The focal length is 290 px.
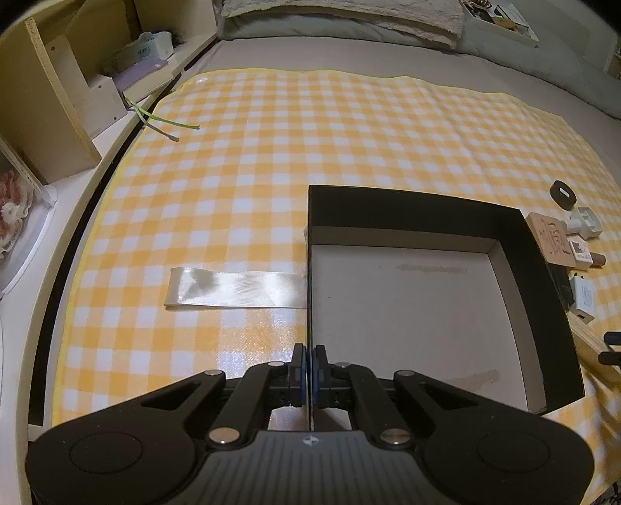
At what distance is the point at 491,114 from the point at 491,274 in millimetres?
424

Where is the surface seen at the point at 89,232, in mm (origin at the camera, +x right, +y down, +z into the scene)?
(-254, -58, 259)

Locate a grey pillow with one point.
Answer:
(342, 30)

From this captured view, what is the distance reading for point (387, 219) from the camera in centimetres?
23.7

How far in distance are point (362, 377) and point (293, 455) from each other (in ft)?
0.159

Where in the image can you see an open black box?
(408, 202)

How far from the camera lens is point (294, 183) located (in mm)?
304

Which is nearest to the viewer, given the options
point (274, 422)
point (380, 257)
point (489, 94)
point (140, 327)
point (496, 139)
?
point (274, 422)

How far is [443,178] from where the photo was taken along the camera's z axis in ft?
1.094

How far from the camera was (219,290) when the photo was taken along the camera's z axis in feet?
0.756

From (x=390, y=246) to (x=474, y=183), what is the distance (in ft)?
0.627

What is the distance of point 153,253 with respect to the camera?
0.250m

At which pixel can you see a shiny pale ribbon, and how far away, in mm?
[232,290], 232 mm

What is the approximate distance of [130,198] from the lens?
0.285 m

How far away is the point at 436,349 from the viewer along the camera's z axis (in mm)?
217

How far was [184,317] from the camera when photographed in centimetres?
22.1

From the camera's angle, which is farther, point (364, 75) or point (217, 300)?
point (364, 75)

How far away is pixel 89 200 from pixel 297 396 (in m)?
0.364

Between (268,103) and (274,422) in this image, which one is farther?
(268,103)

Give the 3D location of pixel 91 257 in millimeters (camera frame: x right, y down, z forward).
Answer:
(-232, -26, 243)
